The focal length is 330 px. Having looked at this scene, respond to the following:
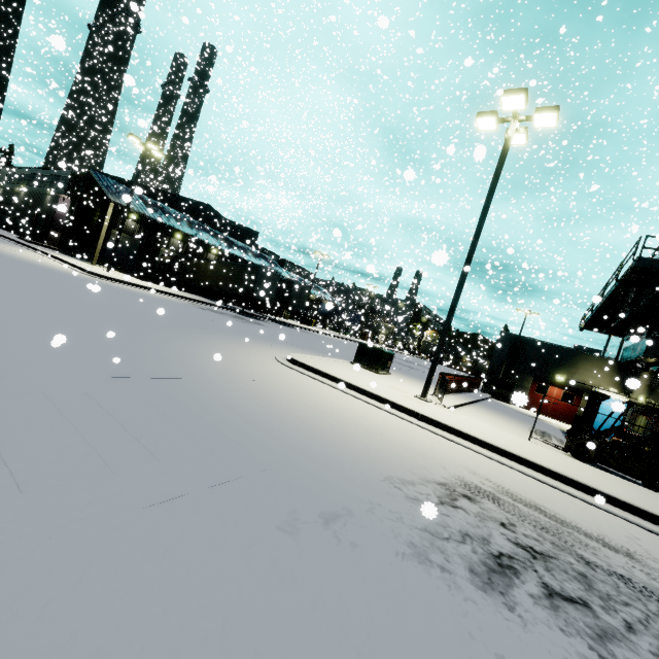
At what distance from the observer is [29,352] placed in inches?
195

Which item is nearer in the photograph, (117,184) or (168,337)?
(168,337)

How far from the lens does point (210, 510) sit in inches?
110

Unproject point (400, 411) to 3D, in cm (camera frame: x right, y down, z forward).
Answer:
(192, 223, 897)

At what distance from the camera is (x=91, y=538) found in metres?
2.16

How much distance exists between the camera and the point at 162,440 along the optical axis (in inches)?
143

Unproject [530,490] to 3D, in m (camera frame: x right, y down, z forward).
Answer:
(3.70, 2.96, 6.05)

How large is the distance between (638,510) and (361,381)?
690 centimetres

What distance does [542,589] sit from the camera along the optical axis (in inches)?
124

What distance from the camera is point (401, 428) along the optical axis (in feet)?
24.5

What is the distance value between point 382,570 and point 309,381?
692 centimetres

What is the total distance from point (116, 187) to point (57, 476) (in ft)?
114

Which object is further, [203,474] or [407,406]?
[407,406]

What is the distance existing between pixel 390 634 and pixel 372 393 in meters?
7.35

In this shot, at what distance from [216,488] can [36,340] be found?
482 centimetres

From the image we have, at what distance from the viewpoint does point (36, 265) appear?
656 inches

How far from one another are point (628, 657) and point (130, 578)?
3803 mm

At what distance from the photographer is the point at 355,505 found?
3.59 metres

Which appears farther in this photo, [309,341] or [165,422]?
[309,341]

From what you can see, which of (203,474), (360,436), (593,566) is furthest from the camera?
(360,436)

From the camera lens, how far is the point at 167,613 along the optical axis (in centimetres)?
184

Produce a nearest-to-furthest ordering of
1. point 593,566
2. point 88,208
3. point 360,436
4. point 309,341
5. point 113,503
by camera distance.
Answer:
point 113,503
point 593,566
point 360,436
point 309,341
point 88,208

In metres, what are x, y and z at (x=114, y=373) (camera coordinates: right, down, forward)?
(-3.40, 0.69, 5.22)
